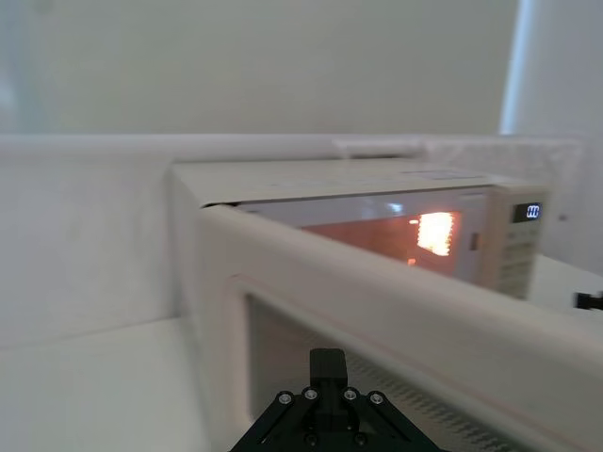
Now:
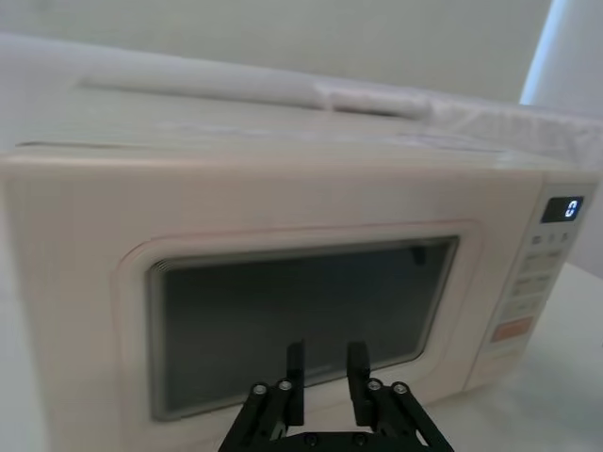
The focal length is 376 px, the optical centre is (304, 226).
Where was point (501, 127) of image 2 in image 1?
[485, 155]
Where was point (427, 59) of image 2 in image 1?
[416, 108]
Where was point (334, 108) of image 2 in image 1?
[351, 157]
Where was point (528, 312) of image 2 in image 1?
[517, 291]
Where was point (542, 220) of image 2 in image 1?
[512, 221]
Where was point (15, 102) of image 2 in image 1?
[130, 180]
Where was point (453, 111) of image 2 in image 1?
[443, 147]
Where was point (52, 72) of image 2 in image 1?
[154, 156]
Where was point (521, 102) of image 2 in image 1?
[501, 132]
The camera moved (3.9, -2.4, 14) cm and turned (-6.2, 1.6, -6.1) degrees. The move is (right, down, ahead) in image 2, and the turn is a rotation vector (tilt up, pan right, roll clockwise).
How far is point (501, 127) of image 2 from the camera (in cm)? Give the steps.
Same point in image 1: (485, 155)
Lens distortion: small
Corrected for the turn = (485, 155) rotated by (6.2, -1.6, 6.1) degrees = (485, 133)
Disparity in x = 485 - 501 = -16 px
Pixels from centre = 485 - 304 = 181 px
Depth = (focal length * move right - pixels from centre * move ahead) / disparity = (376 * 3.9 - 181 * 14) / (-16) = (1466.4 - 2534) / (-16) = -1067.6 / (-16) = 66.7 cm
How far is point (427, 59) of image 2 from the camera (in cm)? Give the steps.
Same point in image 1: (416, 108)
Lens distortion: small
Corrected for the turn = (416, 108) rotated by (6.2, -1.6, 6.1) degrees = (423, 76)
Disparity in y = 76 - 59 = 17 px
Pixels from centre = 76 - 226 = -150 px
Depth = (focal length * move down - pixels from centre * move ahead) / disparity = (376 * (-2.4) - (-150) * 14) / 17 = (-902.4 - (-2100)) / 17 = 1197.6 / 17 = 70.4 cm
